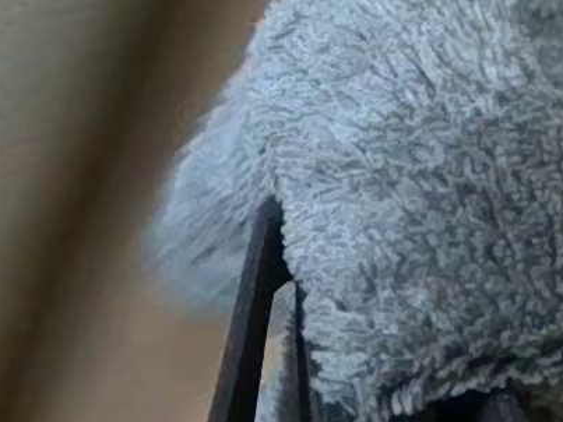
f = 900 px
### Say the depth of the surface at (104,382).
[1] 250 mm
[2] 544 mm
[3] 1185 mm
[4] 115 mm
1

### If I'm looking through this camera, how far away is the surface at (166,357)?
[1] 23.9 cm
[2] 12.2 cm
1

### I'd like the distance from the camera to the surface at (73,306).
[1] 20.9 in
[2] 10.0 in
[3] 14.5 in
2

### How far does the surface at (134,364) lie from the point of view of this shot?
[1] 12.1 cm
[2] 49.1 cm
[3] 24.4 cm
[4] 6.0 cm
3

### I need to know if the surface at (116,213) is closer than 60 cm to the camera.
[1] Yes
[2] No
1

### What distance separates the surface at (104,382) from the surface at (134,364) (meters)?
0.013 m.

